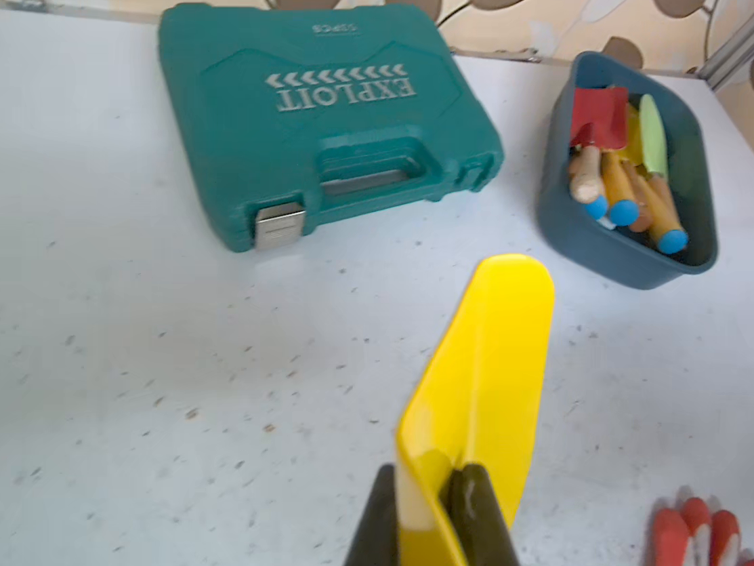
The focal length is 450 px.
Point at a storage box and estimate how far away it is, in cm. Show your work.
Pixel: (332, 118)
Opposite edges: (182, 137), (454, 63)
Apparent size = √((454 − 182)² + (137 − 63)²) = 282 px
Physical size ≈ 23.8 cm
Distance = focal length × physical size / apparent size = 450 × 23.8 / 282 = 38.0 cm
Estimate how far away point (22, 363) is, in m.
0.255
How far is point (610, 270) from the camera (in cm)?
42.2
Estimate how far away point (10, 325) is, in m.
0.263
